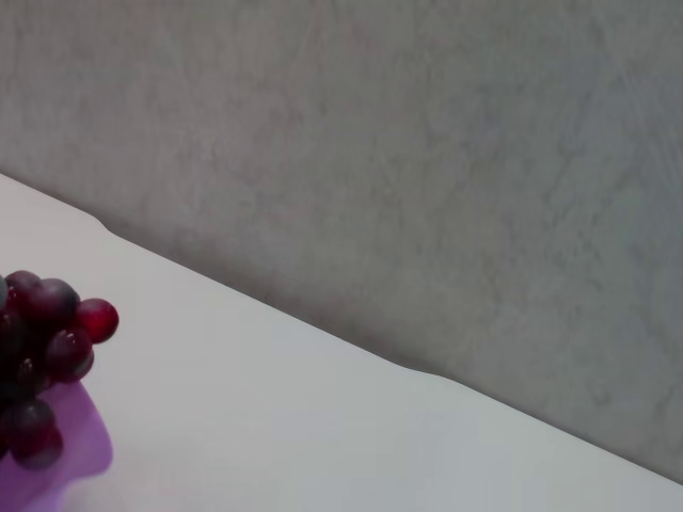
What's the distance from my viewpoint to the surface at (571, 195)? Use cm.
52.5 cm.
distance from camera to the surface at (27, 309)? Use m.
0.234 m.
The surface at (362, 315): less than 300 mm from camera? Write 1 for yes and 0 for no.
0
